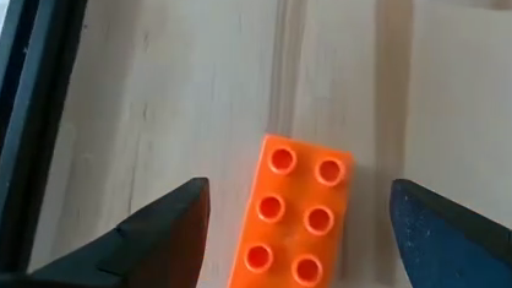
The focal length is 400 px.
end effector lateral offset to the orange eight-stud plastic brick - 5 millimeters left.
forward end effector travel left to the orange eight-stud plastic brick - 9 millimeters.
vertical aim offset for the orange eight-stud plastic brick, gripper frame - 19 millimeters down.
